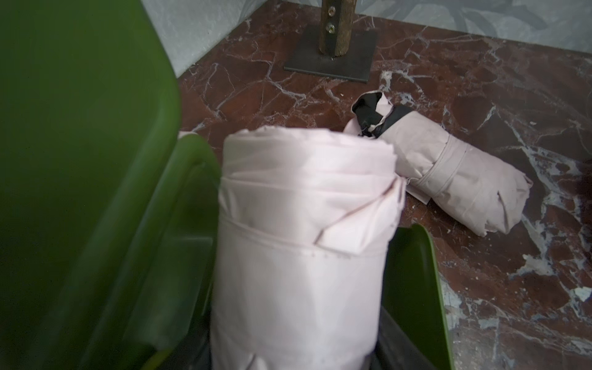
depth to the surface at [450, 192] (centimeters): 18.9
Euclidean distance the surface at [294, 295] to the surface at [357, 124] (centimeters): 21.0
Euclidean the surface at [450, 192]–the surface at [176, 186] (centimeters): 21.8
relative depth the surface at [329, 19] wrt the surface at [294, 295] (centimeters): 26.4
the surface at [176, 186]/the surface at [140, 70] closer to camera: surface at [140, 70]
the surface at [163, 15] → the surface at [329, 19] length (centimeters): 28.0
